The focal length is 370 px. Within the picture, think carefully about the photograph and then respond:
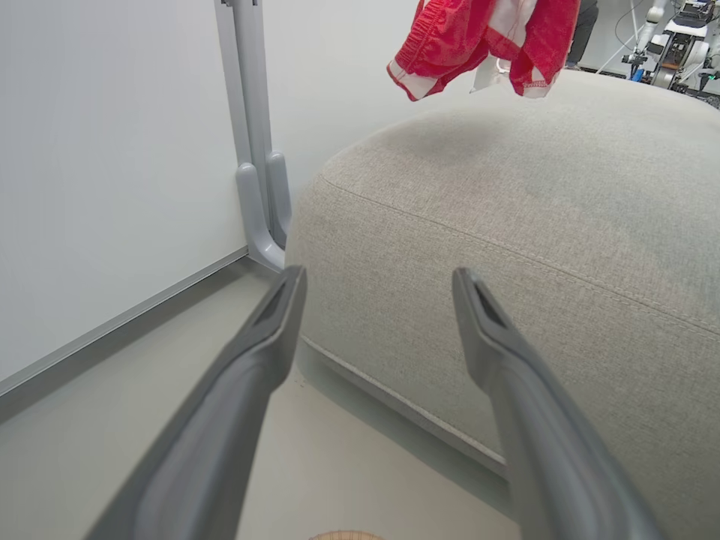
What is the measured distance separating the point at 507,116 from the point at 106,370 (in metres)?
0.724

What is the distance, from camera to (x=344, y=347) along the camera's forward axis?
1.467ft

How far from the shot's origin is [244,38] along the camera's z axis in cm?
56.7

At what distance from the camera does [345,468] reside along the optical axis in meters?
0.472

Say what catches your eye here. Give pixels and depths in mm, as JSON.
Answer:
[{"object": "seat", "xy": [563, 226], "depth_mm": 312}, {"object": "grey post", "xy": [255, 150], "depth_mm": 665}]

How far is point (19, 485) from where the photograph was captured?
0.418m

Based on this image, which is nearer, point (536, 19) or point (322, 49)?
point (536, 19)

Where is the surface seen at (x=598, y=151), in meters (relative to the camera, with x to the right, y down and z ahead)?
(0.277, -0.139, 0.408)

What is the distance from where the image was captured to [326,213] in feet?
1.313

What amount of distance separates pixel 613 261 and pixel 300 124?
61.3 centimetres

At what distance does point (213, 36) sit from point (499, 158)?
1.452ft

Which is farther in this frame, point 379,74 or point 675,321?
point 379,74

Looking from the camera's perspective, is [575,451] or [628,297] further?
[628,297]

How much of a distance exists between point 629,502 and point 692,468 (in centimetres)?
31.5

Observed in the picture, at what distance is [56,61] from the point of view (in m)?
0.395

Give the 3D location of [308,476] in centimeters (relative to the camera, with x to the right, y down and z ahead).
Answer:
(-6.6, 27.1, 46.0)

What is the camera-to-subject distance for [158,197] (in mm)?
551

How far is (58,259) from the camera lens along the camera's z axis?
1.541ft
